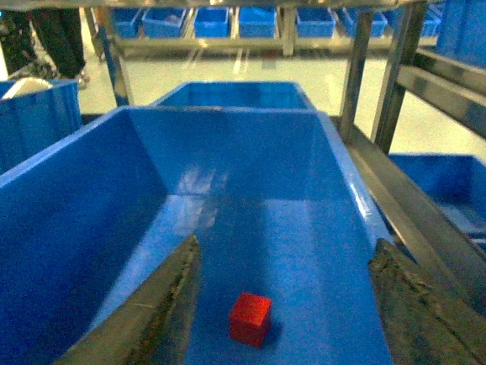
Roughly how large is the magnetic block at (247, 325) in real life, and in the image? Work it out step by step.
Actual size ≈ 5.0 cm
Opposite edges: (242, 342), (258, 295)
Size in the image = √((258 - 242)² + (342 - 295)²) = 50 px
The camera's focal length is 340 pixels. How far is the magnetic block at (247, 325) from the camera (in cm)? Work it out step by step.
Distance from the camera = focal length × actual size / size in the image = 340 × 5.0 / 50 = 34.0 cm
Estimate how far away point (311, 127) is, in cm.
56.2
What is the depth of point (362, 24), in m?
0.84
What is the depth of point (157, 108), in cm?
58.0
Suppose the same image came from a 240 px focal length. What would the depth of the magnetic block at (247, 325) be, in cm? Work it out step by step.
Distance from the camera = focal length × actual size / size in the image = 240 × 5.0 / 50 = 24.0 cm
